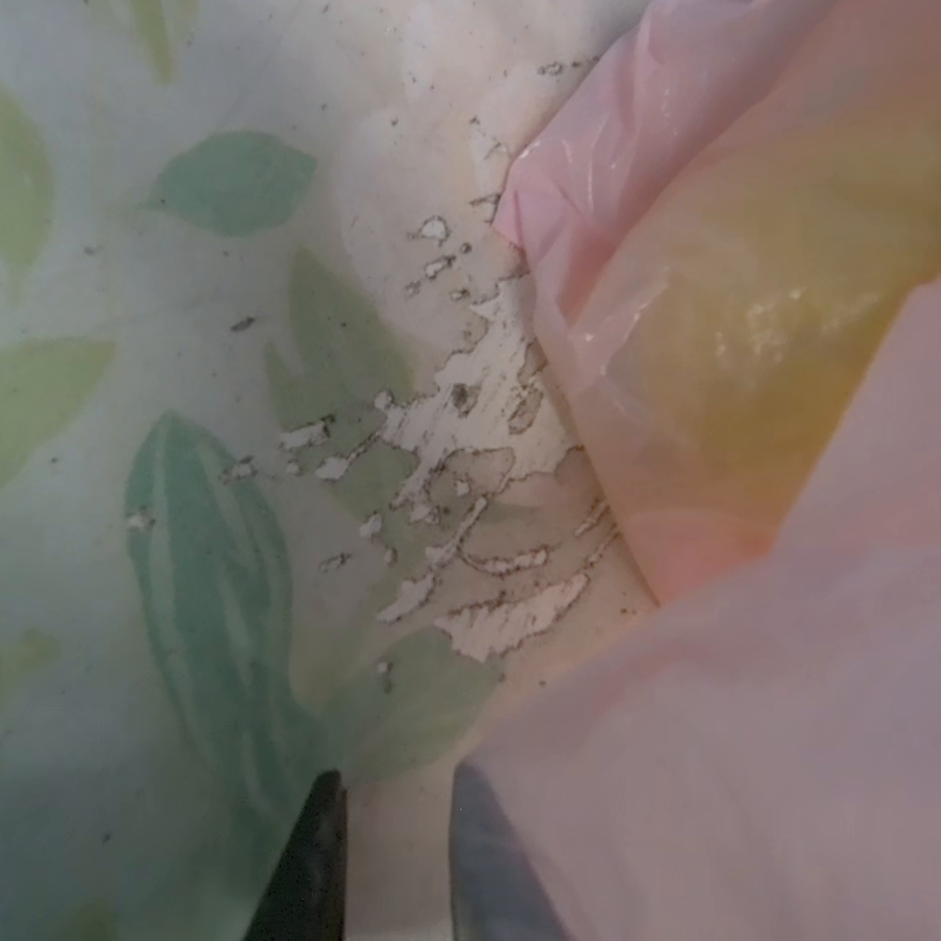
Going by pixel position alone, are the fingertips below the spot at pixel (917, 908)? Nope.
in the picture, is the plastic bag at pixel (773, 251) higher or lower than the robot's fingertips Higher.
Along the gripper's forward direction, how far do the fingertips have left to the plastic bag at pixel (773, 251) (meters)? ~0.033 m.
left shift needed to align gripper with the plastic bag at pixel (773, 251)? Nope.
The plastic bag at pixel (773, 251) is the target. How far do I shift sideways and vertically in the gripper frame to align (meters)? 0.058 m right; 0.069 m up.
